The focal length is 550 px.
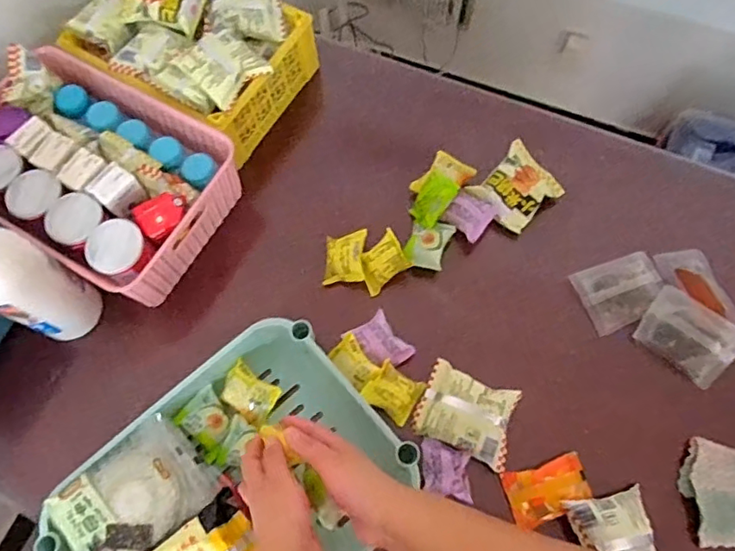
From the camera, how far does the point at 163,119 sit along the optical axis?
2.374 feet

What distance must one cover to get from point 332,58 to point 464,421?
67.3 centimetres

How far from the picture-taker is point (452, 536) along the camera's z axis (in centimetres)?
44.0

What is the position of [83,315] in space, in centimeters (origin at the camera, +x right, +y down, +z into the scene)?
(-35.5, 4.9, 68.0)

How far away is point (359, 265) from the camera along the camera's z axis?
0.705 meters

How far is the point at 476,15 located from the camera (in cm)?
135.3

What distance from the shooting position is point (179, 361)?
83.4 centimetres

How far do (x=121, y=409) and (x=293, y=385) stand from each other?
305 millimetres

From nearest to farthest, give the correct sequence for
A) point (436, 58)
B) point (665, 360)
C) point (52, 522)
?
point (52, 522), point (665, 360), point (436, 58)

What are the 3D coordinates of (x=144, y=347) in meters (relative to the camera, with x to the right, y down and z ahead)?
(-0.329, 0.107, 0.807)

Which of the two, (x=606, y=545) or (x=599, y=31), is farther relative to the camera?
(x=599, y=31)

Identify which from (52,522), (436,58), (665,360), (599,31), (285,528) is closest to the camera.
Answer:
(285,528)

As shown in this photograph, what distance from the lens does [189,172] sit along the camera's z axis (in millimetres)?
690

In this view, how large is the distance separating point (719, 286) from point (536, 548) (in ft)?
1.448

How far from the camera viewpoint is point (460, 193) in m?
0.733

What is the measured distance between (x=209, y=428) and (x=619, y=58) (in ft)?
3.937

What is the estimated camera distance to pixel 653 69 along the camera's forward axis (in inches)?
49.57

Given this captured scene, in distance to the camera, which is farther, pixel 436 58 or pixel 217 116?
pixel 436 58

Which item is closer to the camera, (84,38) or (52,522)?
(52,522)

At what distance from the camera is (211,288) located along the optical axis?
827mm

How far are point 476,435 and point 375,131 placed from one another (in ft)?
2.060

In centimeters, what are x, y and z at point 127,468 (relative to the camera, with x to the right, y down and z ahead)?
(-25.4, 20.4, 58.2)

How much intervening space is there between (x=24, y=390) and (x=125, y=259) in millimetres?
266
